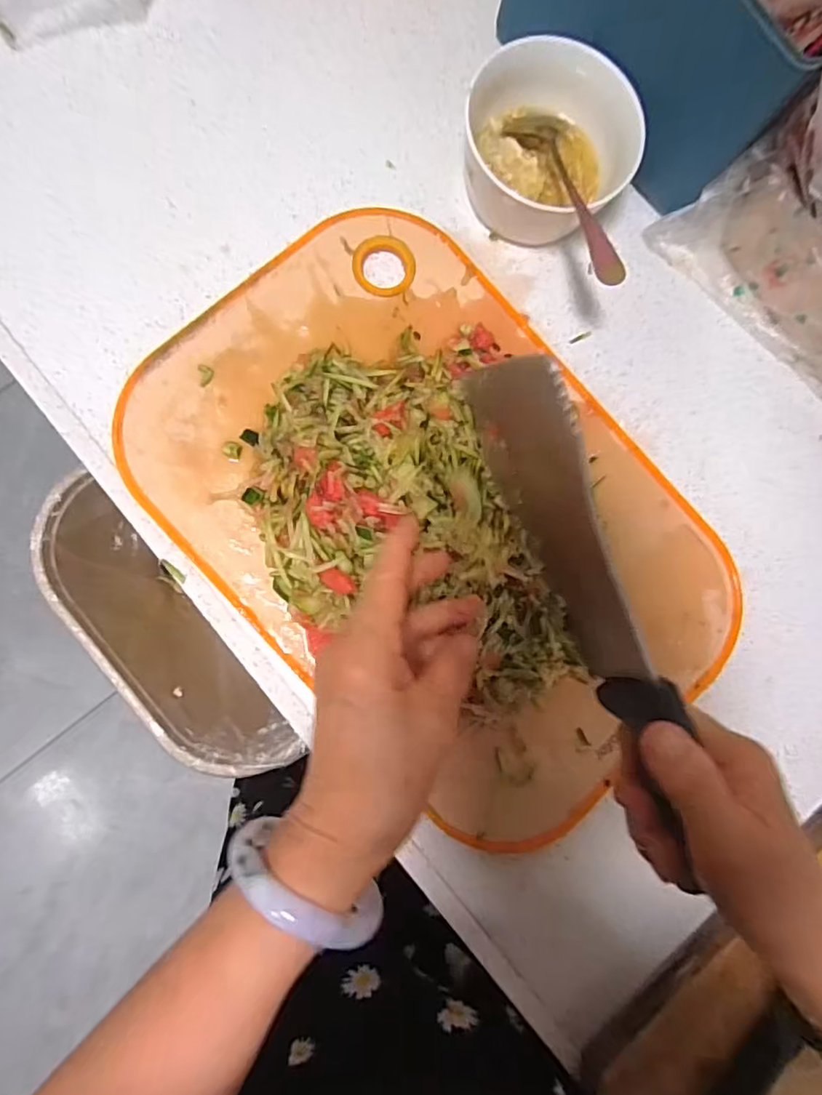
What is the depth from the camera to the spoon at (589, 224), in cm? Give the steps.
Edges: (520, 118), (625, 279)
Actual size across the line of sight ≈ 12.0 cm
Size in pixels = √((625 - 520)² + (279 - 118)²) = 192 px
Focal length ≈ 580 px
Distance = focal length · actual size / size in pixels = 580 · 12.0 / 192 = 36.2 cm
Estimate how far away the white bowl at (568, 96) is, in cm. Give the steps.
Edges: (548, 35), (548, 245)
Actual size across the line of sight ≈ 14.0 cm
Size in pixels = 245 - 35 = 210 px
Distance = focal length · actual size / size in pixels = 580 · 14.0 / 210 = 38.7 cm
